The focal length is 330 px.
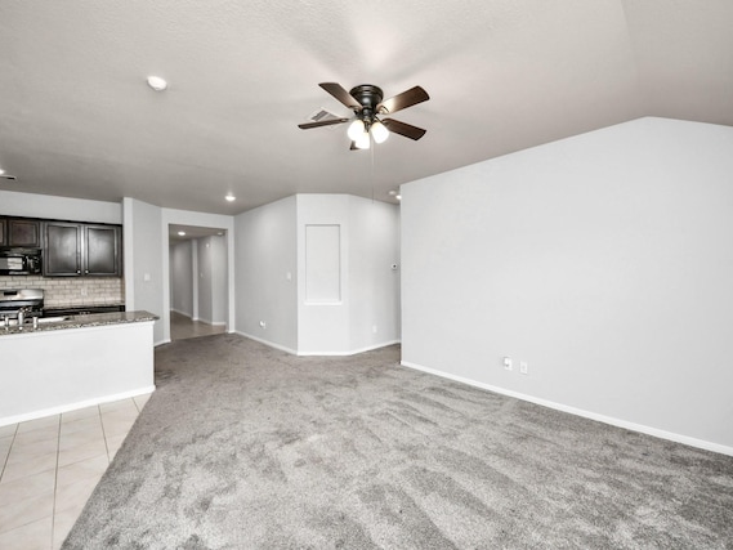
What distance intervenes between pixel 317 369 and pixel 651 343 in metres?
3.67

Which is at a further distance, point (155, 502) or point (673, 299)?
point (673, 299)

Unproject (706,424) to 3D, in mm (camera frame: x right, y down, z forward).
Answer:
(2635, 1159, 2596)

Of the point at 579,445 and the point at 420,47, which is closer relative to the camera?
the point at 420,47

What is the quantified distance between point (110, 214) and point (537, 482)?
7115 mm

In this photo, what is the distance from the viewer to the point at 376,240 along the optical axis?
228 inches

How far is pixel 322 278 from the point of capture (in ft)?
17.9

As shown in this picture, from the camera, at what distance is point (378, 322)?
230 inches

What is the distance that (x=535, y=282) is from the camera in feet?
11.4

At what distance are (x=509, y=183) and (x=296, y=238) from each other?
3.24 metres

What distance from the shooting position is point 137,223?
219 inches

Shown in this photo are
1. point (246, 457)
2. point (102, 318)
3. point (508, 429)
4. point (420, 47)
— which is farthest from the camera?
point (102, 318)

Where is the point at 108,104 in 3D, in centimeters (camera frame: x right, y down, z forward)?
(-192, -126, 242)

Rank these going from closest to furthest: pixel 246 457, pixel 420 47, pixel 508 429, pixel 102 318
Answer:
pixel 420 47, pixel 246 457, pixel 508 429, pixel 102 318

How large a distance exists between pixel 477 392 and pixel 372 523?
7.62 ft

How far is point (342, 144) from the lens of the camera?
3.29 metres

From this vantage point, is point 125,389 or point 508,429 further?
point 125,389

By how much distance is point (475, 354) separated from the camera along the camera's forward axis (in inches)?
157

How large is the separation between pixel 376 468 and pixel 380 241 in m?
4.01

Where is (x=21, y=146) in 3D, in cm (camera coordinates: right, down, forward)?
(-340, -127, 319)

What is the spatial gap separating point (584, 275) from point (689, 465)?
158 centimetres

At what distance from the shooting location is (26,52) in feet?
5.97

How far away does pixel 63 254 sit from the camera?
5113 mm
